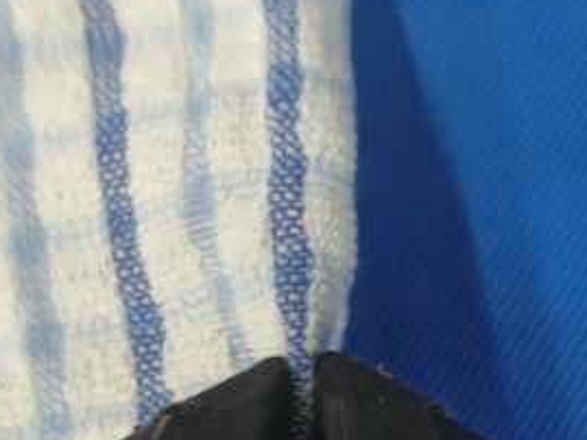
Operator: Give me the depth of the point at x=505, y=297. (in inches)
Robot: 7.7
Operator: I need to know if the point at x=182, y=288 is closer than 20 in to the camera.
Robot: Yes.
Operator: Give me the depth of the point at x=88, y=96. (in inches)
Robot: 7.4
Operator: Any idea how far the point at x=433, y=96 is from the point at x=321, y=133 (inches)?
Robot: 1.1
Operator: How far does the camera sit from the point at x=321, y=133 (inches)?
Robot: 7.0
